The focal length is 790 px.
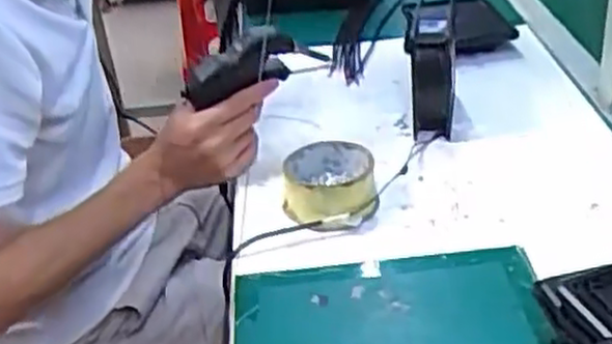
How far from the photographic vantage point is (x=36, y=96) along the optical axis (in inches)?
26.95

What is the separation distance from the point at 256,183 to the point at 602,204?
331 millimetres

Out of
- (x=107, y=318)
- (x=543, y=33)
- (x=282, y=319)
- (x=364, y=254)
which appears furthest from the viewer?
(x=543, y=33)

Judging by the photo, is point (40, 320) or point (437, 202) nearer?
point (437, 202)

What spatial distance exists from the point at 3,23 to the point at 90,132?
236 mm

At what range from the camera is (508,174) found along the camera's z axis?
0.743m

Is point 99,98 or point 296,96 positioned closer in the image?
point 99,98

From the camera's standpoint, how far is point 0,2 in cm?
66.4

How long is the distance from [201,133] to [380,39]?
418 mm

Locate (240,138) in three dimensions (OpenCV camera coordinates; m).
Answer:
(-0.066, -0.034, 0.792)

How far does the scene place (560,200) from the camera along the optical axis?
2.276 ft

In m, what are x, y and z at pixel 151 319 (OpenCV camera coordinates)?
(-0.174, 0.167, 0.892)

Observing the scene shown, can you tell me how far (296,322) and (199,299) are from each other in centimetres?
30.2

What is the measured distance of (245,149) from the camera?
2.627 feet

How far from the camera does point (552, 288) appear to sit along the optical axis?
0.526 meters

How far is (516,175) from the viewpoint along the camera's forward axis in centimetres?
73.7

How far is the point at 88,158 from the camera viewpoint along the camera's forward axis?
884 mm

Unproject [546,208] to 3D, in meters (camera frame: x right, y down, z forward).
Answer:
(0.214, 0.033, 0.694)

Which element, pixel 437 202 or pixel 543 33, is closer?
pixel 437 202

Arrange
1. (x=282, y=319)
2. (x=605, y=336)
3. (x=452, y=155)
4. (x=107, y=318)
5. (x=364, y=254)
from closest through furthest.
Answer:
(x=605, y=336), (x=282, y=319), (x=364, y=254), (x=452, y=155), (x=107, y=318)

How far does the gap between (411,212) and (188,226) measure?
1.224 ft

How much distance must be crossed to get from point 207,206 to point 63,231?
280mm

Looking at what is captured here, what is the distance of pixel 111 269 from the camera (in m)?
0.863
